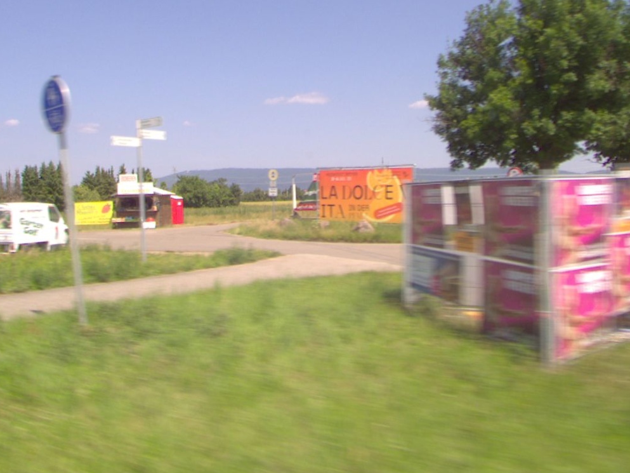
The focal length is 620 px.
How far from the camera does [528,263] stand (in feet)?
21.6

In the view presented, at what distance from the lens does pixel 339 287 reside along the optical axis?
35.6 feet

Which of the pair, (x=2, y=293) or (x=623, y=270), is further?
(x=2, y=293)

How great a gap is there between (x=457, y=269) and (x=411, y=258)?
1.34 metres

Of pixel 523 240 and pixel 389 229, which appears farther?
pixel 389 229

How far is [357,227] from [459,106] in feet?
31.4

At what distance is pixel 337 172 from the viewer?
30.6m

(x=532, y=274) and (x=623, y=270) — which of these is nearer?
(x=532, y=274)

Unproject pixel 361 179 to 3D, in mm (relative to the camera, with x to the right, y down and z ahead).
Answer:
(2150, -2589, 29839)

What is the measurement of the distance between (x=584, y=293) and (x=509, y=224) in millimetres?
967

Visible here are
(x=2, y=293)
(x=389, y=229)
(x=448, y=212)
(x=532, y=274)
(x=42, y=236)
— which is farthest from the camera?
(x=389, y=229)

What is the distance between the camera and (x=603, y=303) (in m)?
6.80

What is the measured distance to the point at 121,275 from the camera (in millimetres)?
12124

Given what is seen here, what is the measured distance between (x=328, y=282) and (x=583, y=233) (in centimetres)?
532

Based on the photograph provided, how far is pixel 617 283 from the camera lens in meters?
7.04

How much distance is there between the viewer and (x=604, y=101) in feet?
97.2

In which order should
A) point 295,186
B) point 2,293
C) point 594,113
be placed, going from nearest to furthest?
point 2,293 < point 594,113 < point 295,186

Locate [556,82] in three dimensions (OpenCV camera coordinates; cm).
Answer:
(1027, -637, 2754)

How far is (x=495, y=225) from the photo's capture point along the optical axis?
7108mm

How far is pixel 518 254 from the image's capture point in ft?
22.2

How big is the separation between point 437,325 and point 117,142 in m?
8.85

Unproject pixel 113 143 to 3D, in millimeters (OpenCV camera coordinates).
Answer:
(-4383, -1928, 13102)

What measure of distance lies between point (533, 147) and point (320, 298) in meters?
24.6
